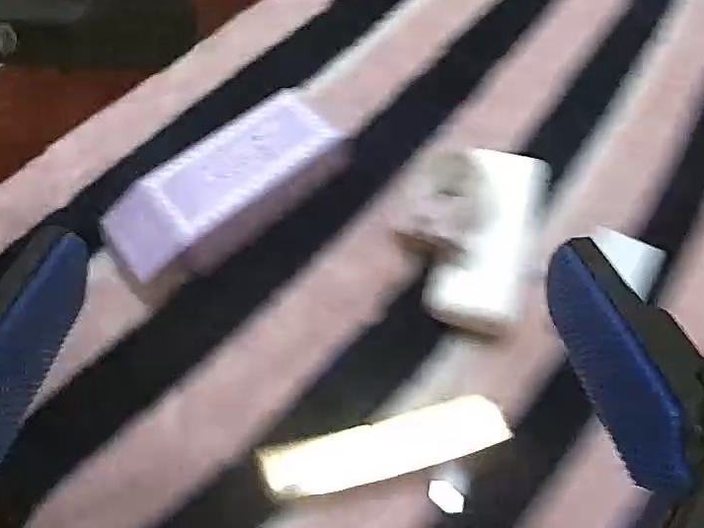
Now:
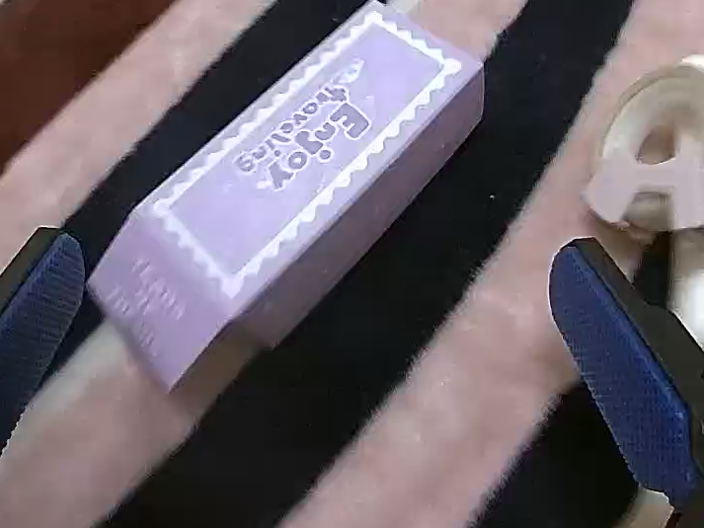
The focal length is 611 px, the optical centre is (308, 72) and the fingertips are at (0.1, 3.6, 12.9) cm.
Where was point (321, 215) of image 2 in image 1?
[243, 200]
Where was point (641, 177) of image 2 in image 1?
[427, 211]
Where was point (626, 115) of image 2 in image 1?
[427, 176]
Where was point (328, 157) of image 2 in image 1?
[251, 170]
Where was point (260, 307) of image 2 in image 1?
[199, 246]
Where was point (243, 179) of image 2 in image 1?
[200, 173]
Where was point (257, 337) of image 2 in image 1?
[192, 266]
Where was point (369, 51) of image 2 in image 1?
[281, 118]
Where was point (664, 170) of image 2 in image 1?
[442, 210]
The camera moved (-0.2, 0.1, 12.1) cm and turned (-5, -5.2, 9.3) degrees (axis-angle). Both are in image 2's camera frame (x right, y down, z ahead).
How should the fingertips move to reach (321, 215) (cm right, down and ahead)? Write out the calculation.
Match in image 1: (243, 200)
Lens distortion: small
With the camera's turn undone = (243, 200) rotated by (5, 5.2, -9.3) degrees = (316, 149)
Disparity in y = 149 - 215 = -66 px
Pixels from centre = 149 - 72 = 77 px
Depth = (focal length * move down - pixels from centre * move ahead) / disparity = (611 * 0.1 - 77 * 12.1) / (-66) = (61.1 - 931.7) / (-66) = -870.6 / (-66) = 13.2 cm
Right of the camera = (x - centre x) * depth / focal length = (321 - 308) * 13.2 / 611 = 0.3 cm
Down from the camera = (y - centre y) * depth / focal length = (215 - 72) * 13.2 / 611 = 3.1 cm
Offset = (right, down, depth) - fingertips = (0.3, 3.1, 13.2) - (0.1, 3.6, 12.9) = (0.2, -0.5, 0.3) cm
If I closed now, would that point be between the fingertips? yes
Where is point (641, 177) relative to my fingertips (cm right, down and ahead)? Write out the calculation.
Match in image 1: (427, 211)
Lens distortion: too large to triangulate
Estimated depth ~ 12.5 cm
Right of the camera ~ 7.7 cm
Down from the camera ~ 2.4 cm
Offset = (right, down, depth) - fingertips = (7.7, 2.4, 12.5) - (0.1, 3.6, 12.9) = (7.6, -1.2, -0.4) cm
If I closed now, would that point be between the fingertips? no
